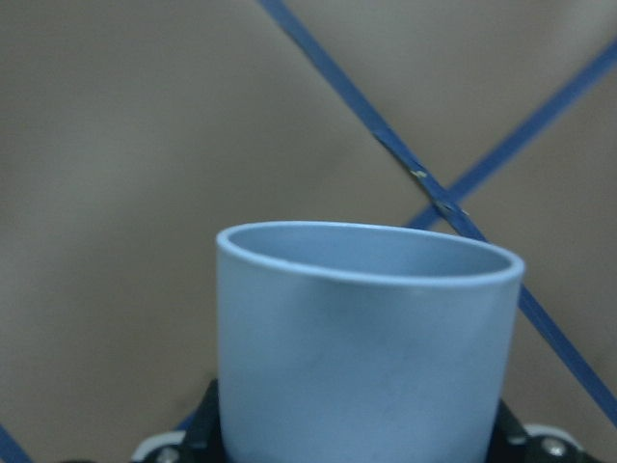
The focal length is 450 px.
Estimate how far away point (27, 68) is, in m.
0.22
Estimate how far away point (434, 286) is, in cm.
10.6
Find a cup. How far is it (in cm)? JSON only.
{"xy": [364, 335], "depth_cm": 10.0}
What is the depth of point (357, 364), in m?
0.10
